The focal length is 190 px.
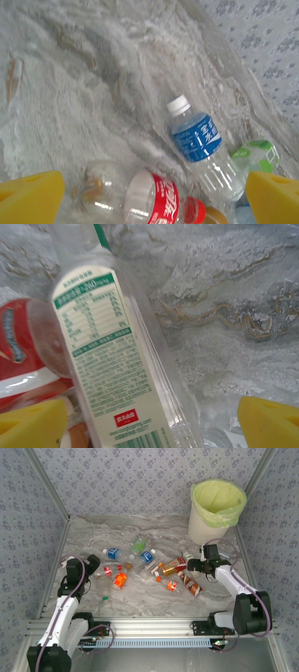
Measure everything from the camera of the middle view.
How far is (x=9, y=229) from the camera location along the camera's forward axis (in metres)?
0.19

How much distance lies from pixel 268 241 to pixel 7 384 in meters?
0.22

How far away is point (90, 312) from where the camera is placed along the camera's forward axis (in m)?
0.10

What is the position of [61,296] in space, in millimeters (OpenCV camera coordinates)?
(-52, -24, 111)

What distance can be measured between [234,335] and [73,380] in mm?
126

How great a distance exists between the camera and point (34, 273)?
0.607 ft

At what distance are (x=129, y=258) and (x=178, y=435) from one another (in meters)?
0.15

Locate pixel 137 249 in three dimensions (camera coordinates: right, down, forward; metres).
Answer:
(-0.011, -0.080, 0.171)

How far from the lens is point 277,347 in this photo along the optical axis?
0.15m

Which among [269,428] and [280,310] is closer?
[269,428]

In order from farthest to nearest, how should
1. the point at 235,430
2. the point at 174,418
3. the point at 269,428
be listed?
the point at 235,430 → the point at 174,418 → the point at 269,428

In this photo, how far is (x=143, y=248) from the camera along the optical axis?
17.1 cm

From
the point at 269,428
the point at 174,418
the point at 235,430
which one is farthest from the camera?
the point at 235,430

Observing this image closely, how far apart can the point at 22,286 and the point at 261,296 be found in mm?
223

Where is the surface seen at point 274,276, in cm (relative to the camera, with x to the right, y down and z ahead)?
(10.4, -4.9, 15.3)

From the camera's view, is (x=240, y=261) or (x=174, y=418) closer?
(x=174, y=418)

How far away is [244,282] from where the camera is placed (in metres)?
0.16

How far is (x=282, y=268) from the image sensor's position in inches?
6.00

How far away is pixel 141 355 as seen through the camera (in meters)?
0.10

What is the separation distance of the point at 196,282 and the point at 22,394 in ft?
0.49

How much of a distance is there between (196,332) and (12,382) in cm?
13.3

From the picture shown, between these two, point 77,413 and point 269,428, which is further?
point 77,413

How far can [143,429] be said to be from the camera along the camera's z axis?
9.6cm
